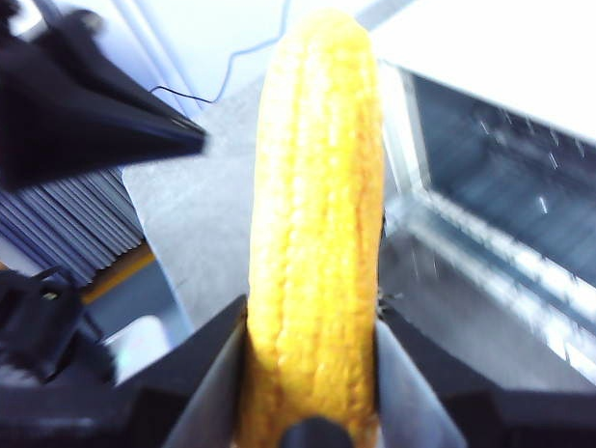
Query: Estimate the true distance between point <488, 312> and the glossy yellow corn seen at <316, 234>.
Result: approx. 32.6 centimeters
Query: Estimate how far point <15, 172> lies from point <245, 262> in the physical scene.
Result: approx. 33.4 centimeters
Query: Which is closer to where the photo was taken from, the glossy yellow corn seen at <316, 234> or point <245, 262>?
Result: the glossy yellow corn seen at <316, 234>
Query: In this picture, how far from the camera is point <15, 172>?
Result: approx. 17.9 centimeters
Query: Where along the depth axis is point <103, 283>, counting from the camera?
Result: approx. 168.4 centimeters
